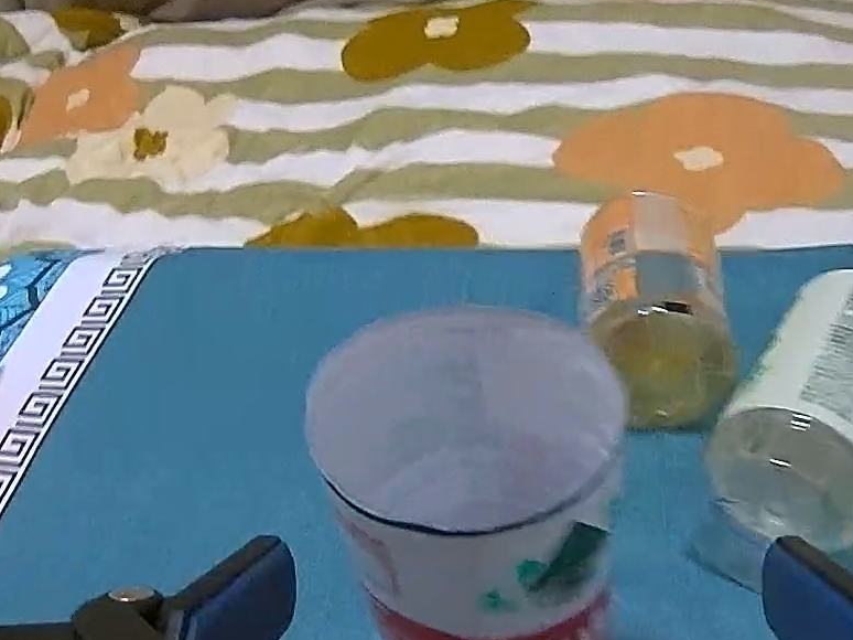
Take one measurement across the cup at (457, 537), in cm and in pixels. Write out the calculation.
Actual span ≈ 4.9 cm
Endpoints: (348, 537), (609, 537)
Apparent span = 609 - 348 = 261 px
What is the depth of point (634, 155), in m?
0.81
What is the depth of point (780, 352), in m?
0.26
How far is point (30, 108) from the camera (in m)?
1.10
